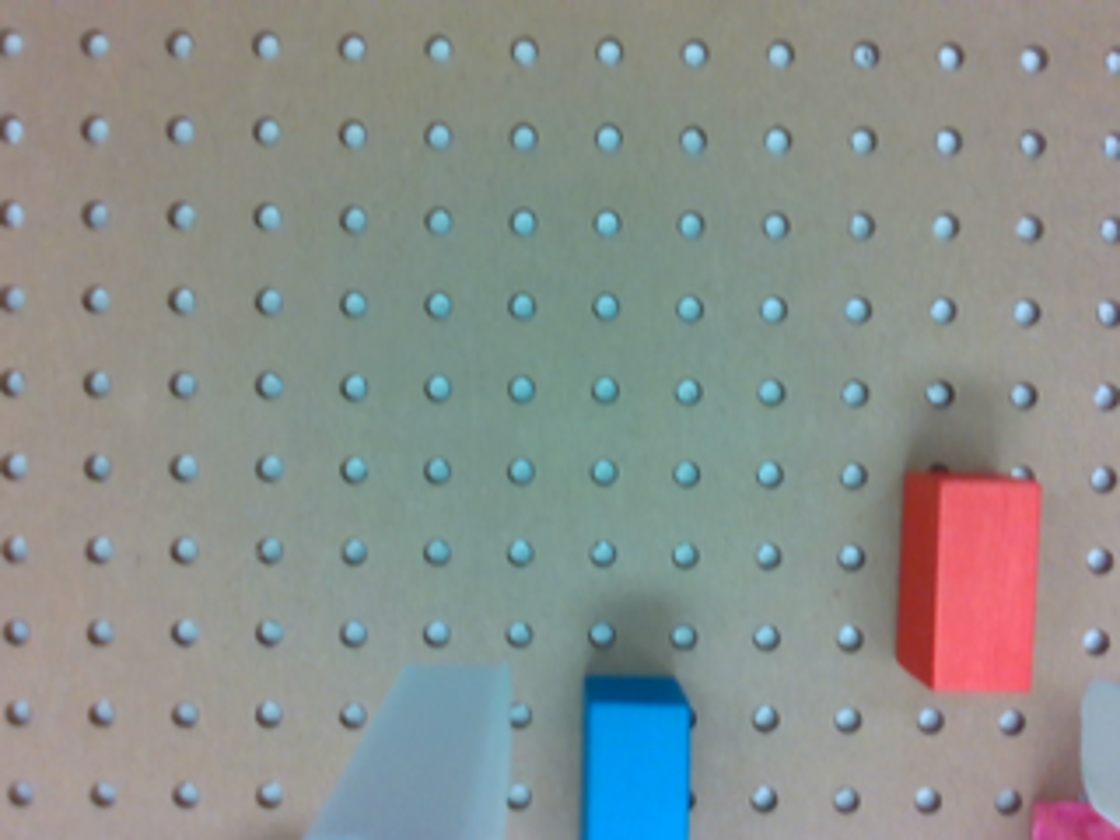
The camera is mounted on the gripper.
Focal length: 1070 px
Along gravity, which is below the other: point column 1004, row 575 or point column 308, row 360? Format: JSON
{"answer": "point column 308, row 360"}
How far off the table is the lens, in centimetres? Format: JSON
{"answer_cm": 32.5}
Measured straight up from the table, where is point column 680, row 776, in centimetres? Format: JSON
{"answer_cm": 3.0}
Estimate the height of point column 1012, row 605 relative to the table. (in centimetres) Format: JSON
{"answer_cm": 2.9}
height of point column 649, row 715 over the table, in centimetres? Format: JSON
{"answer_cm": 2.9}
